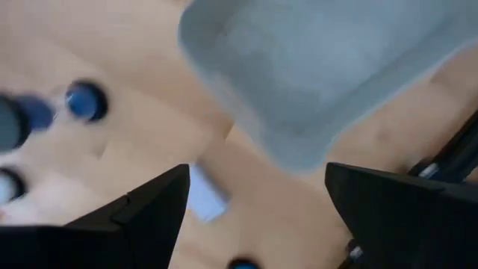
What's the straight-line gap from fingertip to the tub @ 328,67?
Distance is 15.6 cm.
